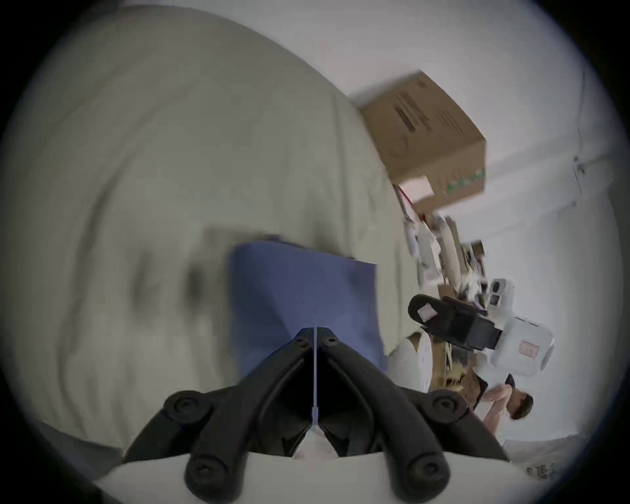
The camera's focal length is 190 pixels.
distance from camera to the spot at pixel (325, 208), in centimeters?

Approx. 29.8 centimeters.

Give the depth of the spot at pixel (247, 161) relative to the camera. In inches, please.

Approx. 8.1 inches.

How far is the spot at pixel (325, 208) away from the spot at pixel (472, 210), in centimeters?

Approx. 293.8 centimeters.

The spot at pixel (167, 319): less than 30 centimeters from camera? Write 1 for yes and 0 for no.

1

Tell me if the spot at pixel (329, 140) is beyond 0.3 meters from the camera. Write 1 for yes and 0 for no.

1

